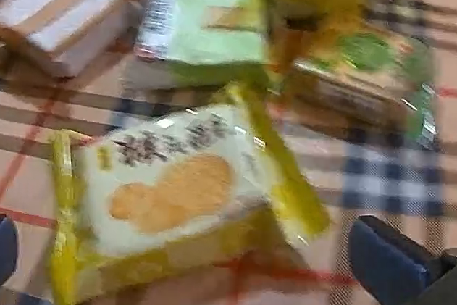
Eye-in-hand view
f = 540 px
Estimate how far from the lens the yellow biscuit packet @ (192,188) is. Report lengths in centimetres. Approximately 16.8 cm.
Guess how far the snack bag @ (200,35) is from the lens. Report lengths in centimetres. Approximately 22.3 cm.
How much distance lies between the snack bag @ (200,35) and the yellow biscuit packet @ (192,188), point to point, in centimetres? Approximately 7.7 cm.
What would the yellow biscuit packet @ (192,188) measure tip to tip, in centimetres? Approximately 8.0 cm.
